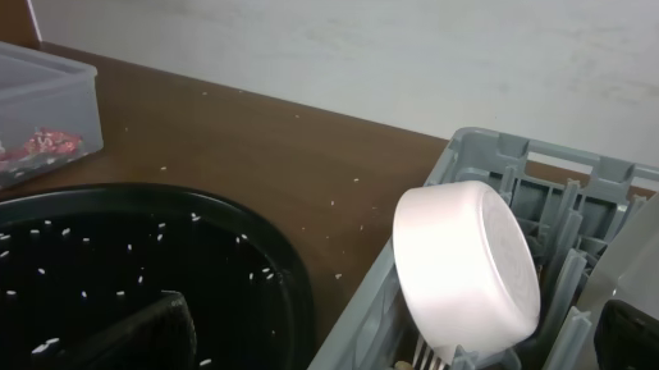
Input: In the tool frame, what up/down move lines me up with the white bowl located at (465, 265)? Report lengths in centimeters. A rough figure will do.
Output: 7cm down
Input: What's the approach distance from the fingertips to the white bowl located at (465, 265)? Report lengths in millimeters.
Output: 106mm
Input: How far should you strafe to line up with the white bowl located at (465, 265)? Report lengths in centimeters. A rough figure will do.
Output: 4cm to the right
